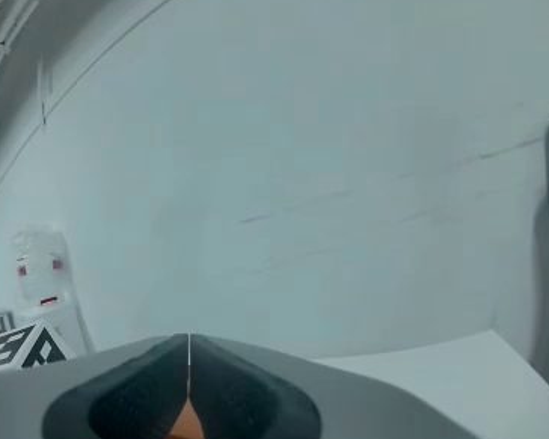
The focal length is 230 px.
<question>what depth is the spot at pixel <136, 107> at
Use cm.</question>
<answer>76.4 cm.</answer>
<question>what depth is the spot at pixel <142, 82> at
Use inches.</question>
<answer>29.8 in.</answer>
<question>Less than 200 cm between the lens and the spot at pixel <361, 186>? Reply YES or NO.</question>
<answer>YES.</answer>
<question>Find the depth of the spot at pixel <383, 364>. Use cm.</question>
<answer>38.2 cm.</answer>
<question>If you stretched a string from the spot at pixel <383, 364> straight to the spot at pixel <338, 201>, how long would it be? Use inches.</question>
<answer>15.9 in.</answer>
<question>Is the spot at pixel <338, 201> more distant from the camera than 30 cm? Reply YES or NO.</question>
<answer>YES.</answer>
